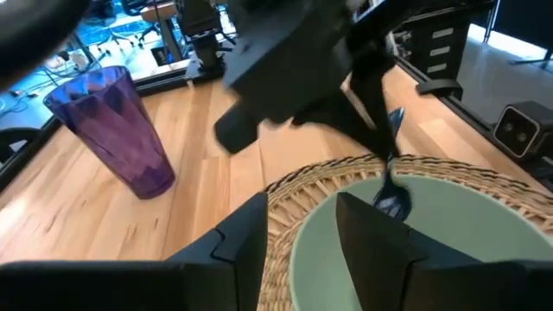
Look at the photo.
In which lateral direction, left or right, does the spoon located at column 392, row 198 sit relative to the gripper?
Right
Is the bowl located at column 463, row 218 on the gripper's right or left side?
Right
gripper pushed 7cm where it points... still short of the spoon located at column 392, row 198? Answer yes or no.
Yes
If we only count the gripper's forward direction, how far is the bowl from the fingertips?
About 7.9cm
